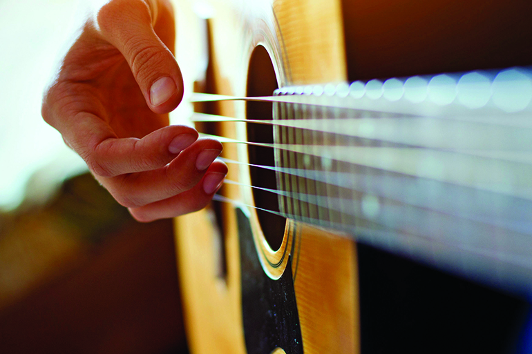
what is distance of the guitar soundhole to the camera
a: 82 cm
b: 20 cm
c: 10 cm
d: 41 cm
b
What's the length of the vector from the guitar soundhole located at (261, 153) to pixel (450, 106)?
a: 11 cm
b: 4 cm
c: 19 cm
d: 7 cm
a
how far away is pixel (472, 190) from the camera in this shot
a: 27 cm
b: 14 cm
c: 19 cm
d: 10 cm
d
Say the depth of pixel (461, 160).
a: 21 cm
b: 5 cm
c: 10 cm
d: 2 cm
c
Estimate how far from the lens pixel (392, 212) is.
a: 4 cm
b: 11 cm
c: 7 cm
b
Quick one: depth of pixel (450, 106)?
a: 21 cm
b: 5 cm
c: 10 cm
c
